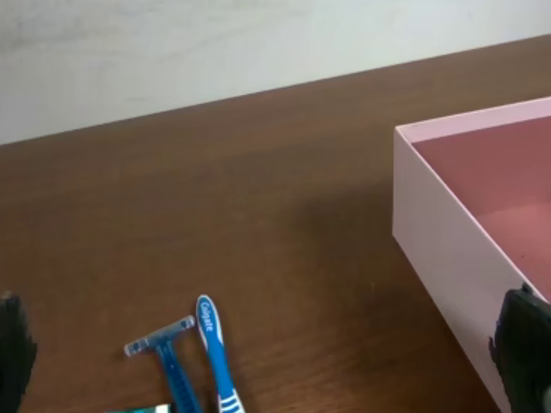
the blue-and-white toothbrush ahead of fingertips along the gripper's pointing direction (centimetres)	15
distance from fingertips to the blue razor at x=158, y=340 (centimetres)	23
the blue-and-white toothbrush L/R of the fingertips	left
